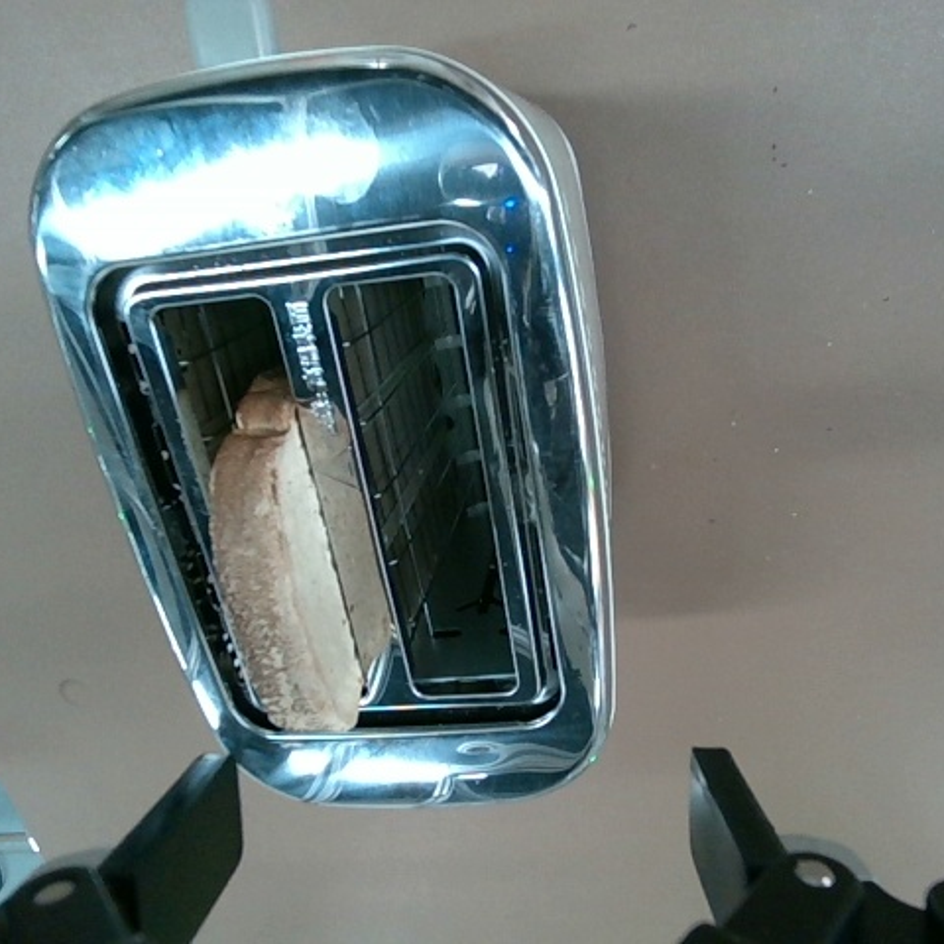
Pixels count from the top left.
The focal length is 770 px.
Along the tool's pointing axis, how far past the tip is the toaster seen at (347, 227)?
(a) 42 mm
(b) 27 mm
a
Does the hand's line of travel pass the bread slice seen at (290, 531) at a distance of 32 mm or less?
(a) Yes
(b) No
b
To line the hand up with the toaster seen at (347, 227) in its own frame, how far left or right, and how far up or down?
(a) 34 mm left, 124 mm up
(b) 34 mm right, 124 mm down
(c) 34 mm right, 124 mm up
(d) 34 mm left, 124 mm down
a
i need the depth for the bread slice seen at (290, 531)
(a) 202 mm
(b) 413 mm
a
